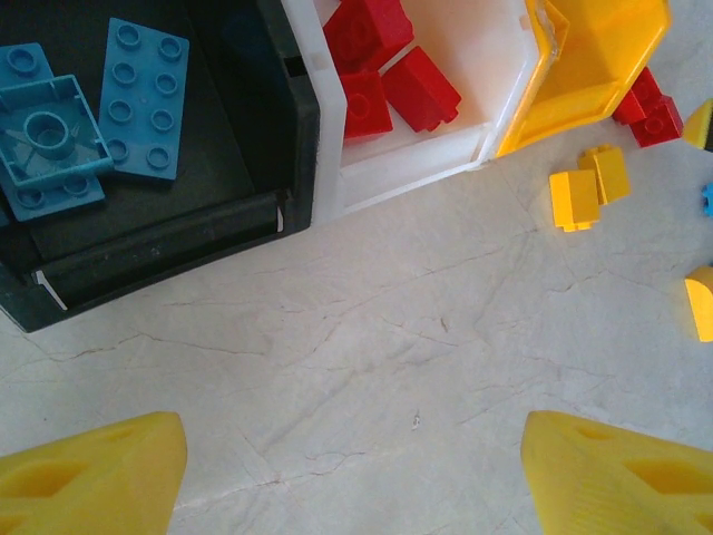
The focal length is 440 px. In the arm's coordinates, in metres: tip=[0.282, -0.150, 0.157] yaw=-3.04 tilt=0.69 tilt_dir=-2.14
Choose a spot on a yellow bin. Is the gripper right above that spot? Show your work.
Yellow bin: at (568, 100)
Spot straight below the gripper: (223, 359)
Gap right in the picture ≈ 0.194 m
Gap up in the picture ≈ 0.149 m
Picture right, in the arm's axes = (cos(yaw), sin(yaw)) = (cos(-3.04), sin(-3.04)) = (-0.995, -0.101)
Picture up, in the arm's axes = (-sin(yaw), cos(yaw)) = (0.101, -0.995)
Move = gap right × picture right + gap up × picture up = 0.194 × (-0.995, -0.101) + 0.149 × (0.101, -0.995) = (-0.178, -0.168) m
Target = tip + move = (0.282, -0.150) + (-0.178, -0.168) = (0.104, -0.318) m
Distance to move = √((-0.178)² + (-0.168)²) = 0.245 m
Lined up (within 0.02 m)? 0.245 ≥ 0.02, so no
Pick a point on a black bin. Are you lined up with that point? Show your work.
Black bin: at (167, 234)
Spot straight below the gripper: (223, 359)
Gap right in the picture ≈ -0.031 m
Gap up in the picture ≈ 0.054 m
Picture right, in the arm's axes = (cos(yaw), sin(yaw)) = (cos(-3.04), sin(-3.04)) = (-0.995, -0.101)
Picture up, in the arm's axes = (-sin(yaw), cos(yaw)) = (0.101, -0.995)
Move = gap right × picture right + gap up × picture up = -0.031 × (-0.995, -0.101) + 0.054 × (0.101, -0.995) = (0.036, -0.051) m
Target = tip + move = (0.282, -0.150) + (0.036, -0.051) = (0.318, -0.201) m
Distance to move = √(0.036² + (-0.051)²) = 0.062 m
Lined up (within 0.02 m)? 0.062 ≥ 0.02, so no
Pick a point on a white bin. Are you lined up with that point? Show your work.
White bin: at (412, 167)
Spot straight below the gripper: (223, 359)
Gap right in the picture ≈ 0.084 m
Gap up in the picture ≈ 0.095 m
Picture right, in the arm's axes = (cos(yaw), sin(yaw)) = (cos(-3.04), sin(-3.04)) = (-0.995, -0.101)
Picture up, in the arm's axes = (-sin(yaw), cos(yaw)) = (0.101, -0.995)
Move = gap right × picture right + gap up × picture up = 0.084 × (-0.995, -0.101) + 0.095 × (0.101, -0.995) = (-0.074, -0.103) m
Target = tip + move = (0.282, -0.150) + (-0.074, -0.103) = (0.208, -0.253) m
Distance to move = √((-0.074)² + (-0.103)²) = 0.127 m
Lined up (within 0.02 m)? 0.127 ≥ 0.02, so no
